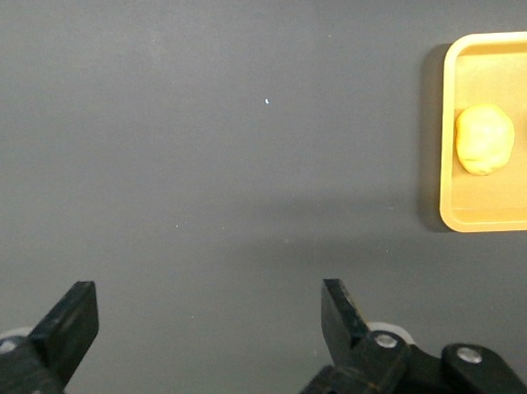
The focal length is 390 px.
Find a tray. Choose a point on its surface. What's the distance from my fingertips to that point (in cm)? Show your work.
Where the fingertips would meet: pixel (210, 305), depth ≈ 16.4 cm
Tray: pixel (500, 68), depth ≈ 51.6 cm
Ahead = object depth − fingertip depth = 51.6 − 16.4 = 35.2 cm
Right of the fingertips ≈ 37.0 cm
Down from the fingertips ≈ -18.6 cm
Straight-line distance = √(ahead² + right² + down²) = √(35.2² + 37.0² + (-18.6)²) = 54.4 cm
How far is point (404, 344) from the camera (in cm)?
10.5
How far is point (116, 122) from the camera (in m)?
0.54
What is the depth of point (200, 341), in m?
0.59
